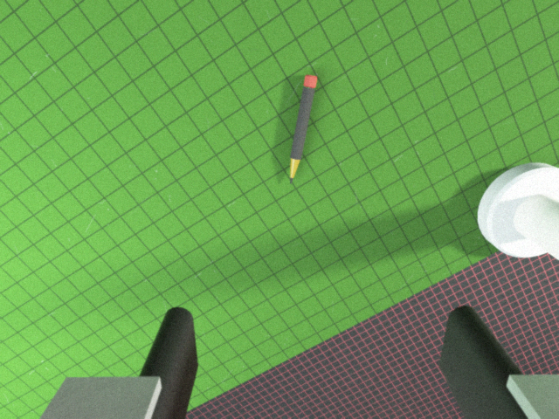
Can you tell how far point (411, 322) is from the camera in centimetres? Somewhere near 132.7 cm.
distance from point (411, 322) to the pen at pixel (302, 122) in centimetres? About 118.3 cm apart.
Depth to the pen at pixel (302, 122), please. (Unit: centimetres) I'd estimate 32.7 cm.
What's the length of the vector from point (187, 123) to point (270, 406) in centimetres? Roughly 137.3 cm.
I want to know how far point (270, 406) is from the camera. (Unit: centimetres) It's roughly 144.3 cm from the lens.
